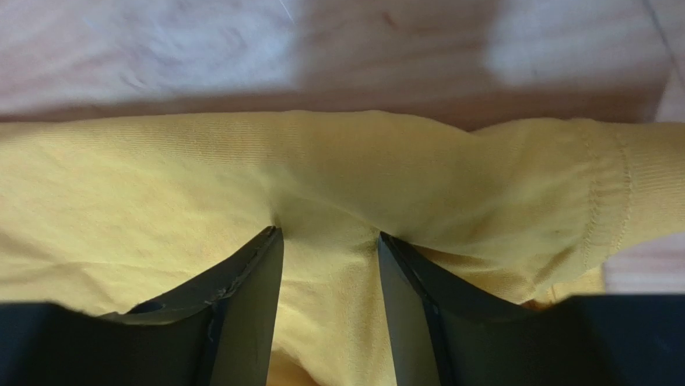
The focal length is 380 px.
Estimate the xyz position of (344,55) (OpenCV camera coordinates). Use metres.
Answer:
(0.001, -0.038, 0.104)

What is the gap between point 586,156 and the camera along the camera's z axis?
4.09 inches

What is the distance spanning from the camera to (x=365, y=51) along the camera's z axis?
0.338 feet

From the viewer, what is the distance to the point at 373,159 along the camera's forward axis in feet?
0.38

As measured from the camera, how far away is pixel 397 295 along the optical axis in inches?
4.15

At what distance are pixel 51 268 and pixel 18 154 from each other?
79 millimetres

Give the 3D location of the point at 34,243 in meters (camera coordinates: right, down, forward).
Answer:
(-0.151, 0.025, 0.178)

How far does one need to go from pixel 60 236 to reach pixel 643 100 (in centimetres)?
22.9

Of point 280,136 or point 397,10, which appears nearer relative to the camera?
point 397,10

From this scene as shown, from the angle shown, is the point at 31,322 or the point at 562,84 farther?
the point at 562,84

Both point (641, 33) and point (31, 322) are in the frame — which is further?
point (641, 33)

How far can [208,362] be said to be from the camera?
0.07 metres

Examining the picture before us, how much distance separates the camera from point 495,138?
0.11 metres

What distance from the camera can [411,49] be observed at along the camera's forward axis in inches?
3.97

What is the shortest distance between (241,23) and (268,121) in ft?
0.10

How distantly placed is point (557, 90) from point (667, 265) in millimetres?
90

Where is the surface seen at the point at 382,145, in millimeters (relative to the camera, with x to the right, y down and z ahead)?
(12, -14, 114)

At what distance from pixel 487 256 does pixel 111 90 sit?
0.14m

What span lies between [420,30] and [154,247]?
140 mm

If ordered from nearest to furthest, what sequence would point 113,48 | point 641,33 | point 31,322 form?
point 31,322, point 641,33, point 113,48

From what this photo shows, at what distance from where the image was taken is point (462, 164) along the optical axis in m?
0.11

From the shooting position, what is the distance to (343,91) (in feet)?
0.37

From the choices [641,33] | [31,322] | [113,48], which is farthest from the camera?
[113,48]
